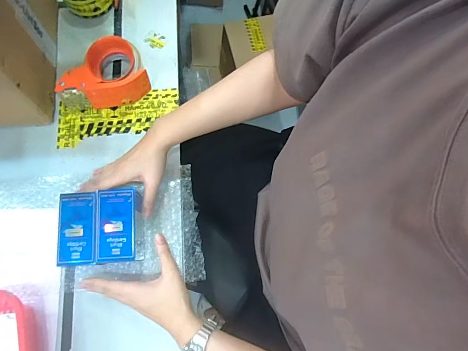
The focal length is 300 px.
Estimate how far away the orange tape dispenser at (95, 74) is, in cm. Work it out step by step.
Opposite edges: (55, 87), (151, 86)
Real span: about 16.4 cm
Span in the image = sqrt((151 - 55)^2 + (87 - 86)^2) = 96 px
Distance = focal length * real span / span in the image = 300 * 16.4 / 96 = 51.2 cm
